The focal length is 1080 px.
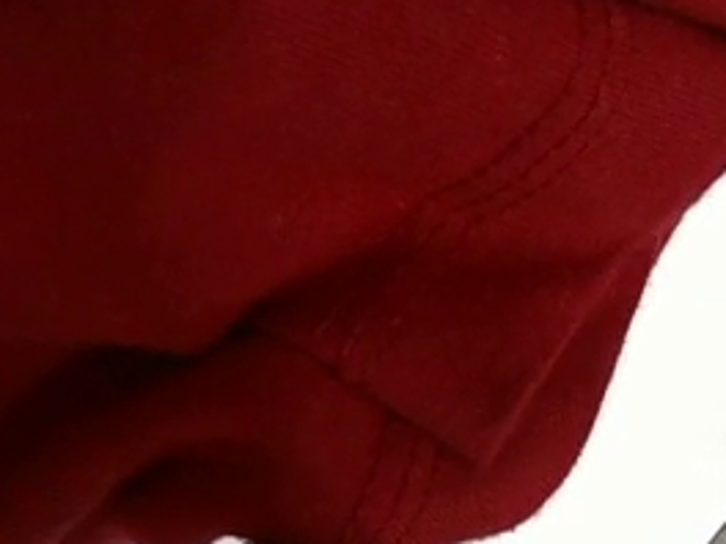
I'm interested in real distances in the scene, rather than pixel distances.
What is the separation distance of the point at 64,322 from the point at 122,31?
0.109 ft

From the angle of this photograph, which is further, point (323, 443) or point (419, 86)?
point (323, 443)

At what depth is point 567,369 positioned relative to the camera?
0.136 meters

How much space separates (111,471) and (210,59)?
5.4cm

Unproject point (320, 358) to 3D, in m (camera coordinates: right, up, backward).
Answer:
(-0.005, -0.010, -0.125)

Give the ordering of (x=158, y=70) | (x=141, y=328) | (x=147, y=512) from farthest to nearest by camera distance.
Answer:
(x=147, y=512), (x=141, y=328), (x=158, y=70)

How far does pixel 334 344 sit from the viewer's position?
0.124m

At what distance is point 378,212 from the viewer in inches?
4.57

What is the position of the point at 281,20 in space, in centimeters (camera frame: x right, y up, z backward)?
(-0.7, 2.1, -9.5)

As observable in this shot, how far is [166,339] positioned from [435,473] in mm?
37

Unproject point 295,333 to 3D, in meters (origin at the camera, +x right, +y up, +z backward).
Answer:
(-0.008, -0.007, -0.124)

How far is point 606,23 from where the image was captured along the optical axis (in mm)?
110

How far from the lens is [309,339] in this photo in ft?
0.406

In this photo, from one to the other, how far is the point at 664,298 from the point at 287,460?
0.261ft

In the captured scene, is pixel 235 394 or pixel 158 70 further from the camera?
pixel 235 394

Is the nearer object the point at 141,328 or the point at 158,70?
the point at 158,70

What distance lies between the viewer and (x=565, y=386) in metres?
0.137

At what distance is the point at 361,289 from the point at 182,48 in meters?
0.039

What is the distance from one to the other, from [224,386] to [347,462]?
0.017 meters

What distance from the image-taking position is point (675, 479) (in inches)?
8.67

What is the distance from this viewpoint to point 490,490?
135 millimetres

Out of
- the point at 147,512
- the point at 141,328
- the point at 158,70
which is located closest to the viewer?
the point at 158,70

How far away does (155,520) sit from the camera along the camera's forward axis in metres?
0.136
